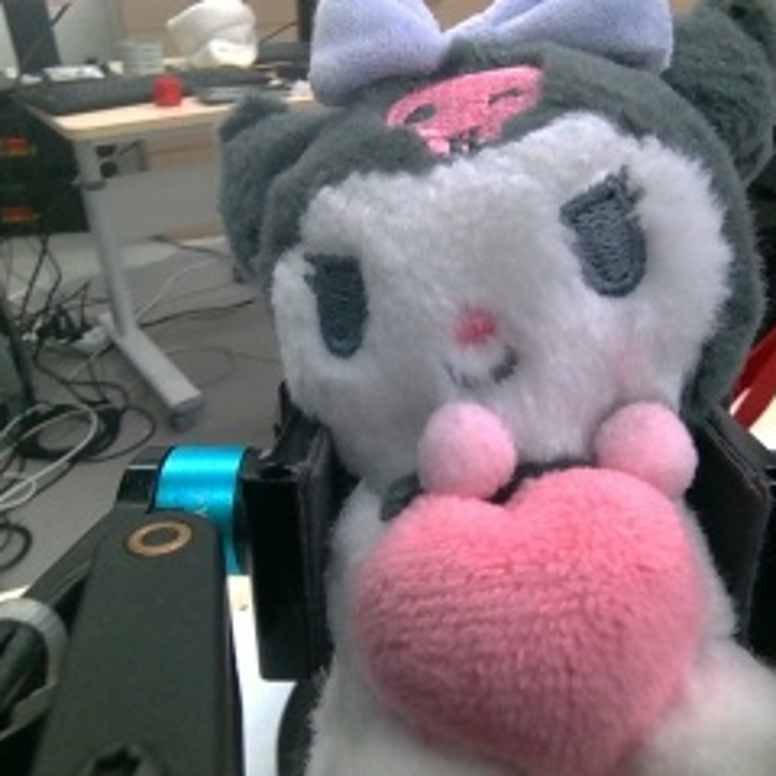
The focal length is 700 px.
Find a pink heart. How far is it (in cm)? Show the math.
Pixel: (531, 603)
Edge pixels: (357, 622), (700, 622)
Size in pixels = 700 - 357 = 343 px
Physical size: about 3.1 cm
Depth = focal length * physical size / size in pixels = 700 * 3.1 / 343 = 6.3 cm
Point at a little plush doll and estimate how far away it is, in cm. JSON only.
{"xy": [489, 227], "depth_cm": 7.4}
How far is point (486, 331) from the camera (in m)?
0.08
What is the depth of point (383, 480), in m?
0.08
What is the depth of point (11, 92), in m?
1.22
